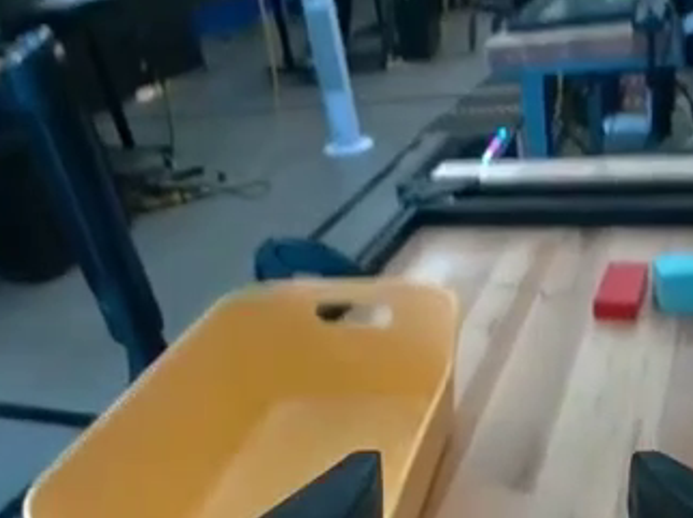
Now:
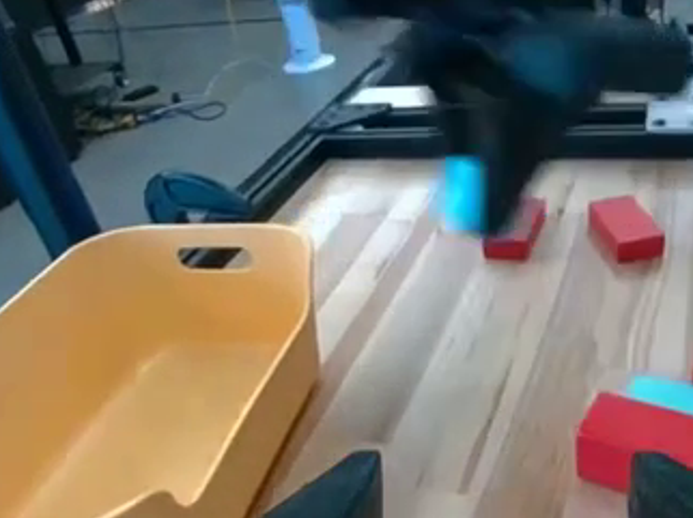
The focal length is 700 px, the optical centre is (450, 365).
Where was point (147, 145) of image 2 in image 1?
[193, 220]
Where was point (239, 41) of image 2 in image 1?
[283, 126]
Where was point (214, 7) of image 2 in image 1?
[257, 95]
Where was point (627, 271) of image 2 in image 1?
out of view
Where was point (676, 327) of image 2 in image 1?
out of view
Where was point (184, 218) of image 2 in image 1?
[292, 281]
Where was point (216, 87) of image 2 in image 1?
[260, 167]
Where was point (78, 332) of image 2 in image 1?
[225, 381]
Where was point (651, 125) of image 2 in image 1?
out of view
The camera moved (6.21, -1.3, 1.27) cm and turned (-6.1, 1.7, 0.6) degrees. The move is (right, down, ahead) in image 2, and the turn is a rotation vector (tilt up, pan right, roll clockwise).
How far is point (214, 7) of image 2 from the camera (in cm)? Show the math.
Same point in image 1: (257, 95)
Lens distortion: small
Corrected for the turn = (257, 95) rotated by (6.1, -1.7, -0.6) degrees = (221, 5)
Disparity in x = 221 − 214 = 7 px, too small to triangulate
Estimated depth ≈ 494.3 cm
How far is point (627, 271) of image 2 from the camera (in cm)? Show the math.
Same point in image 1: out of view, so can't triangulate
Estimated depth ≈ 43.5 cm
